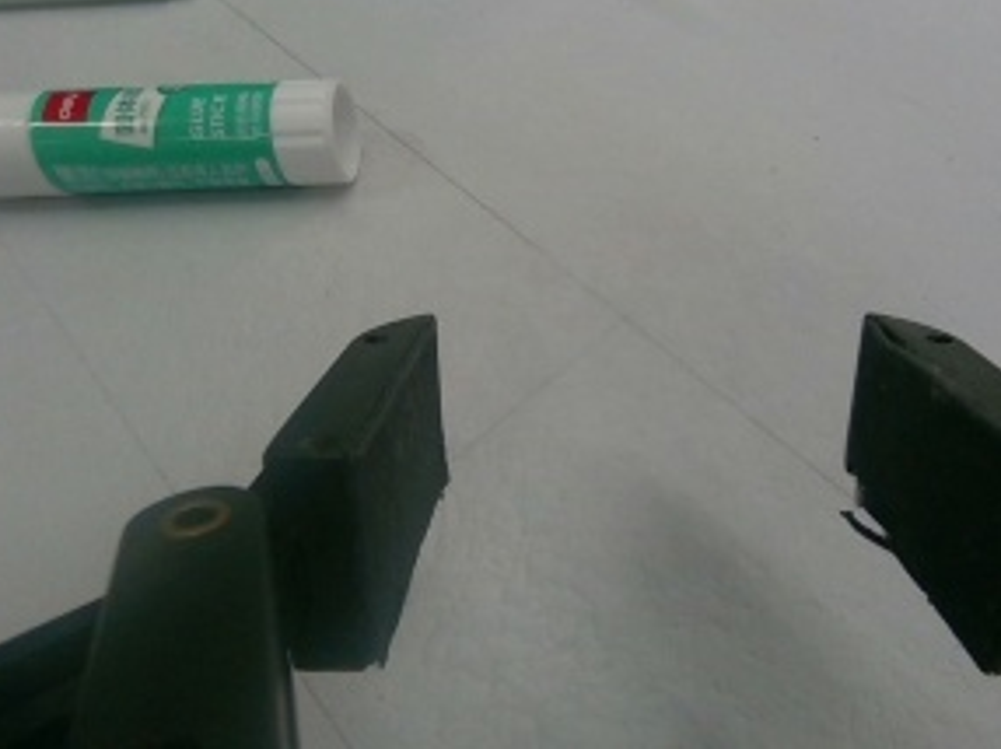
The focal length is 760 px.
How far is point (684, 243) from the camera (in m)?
0.180
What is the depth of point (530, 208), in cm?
18.8
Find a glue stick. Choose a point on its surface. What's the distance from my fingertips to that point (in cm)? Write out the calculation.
Where the fingertips would meet: at (639, 386), depth ≈ 11.2 cm
Glue stick: at (110, 141), depth ≈ 17.4 cm
Ahead = object depth − fingertip depth = 17.4 − 11.2 = 6.2 cm
Right of the fingertips ≈ -11.7 cm
Down from the fingertips ≈ -5.2 cm
Distance = √(ahead² + right² + down²) = √(6.2² + (-11.7)² + (-5.2)²) = 14.2 cm
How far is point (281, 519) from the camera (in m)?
0.070
